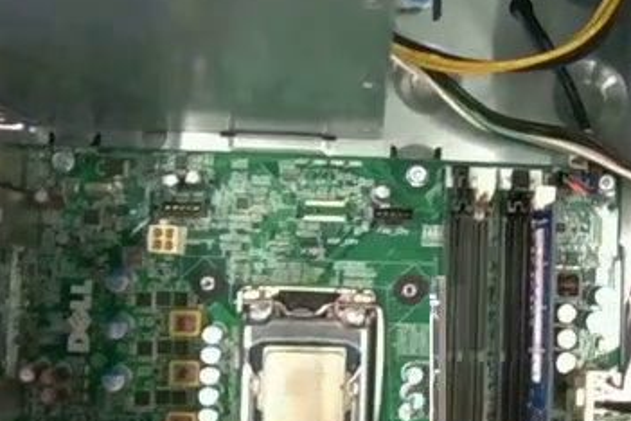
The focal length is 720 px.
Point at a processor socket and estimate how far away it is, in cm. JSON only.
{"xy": [311, 340], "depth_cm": 26.1}
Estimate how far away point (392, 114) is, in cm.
28.3
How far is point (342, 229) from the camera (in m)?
0.269
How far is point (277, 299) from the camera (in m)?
0.263
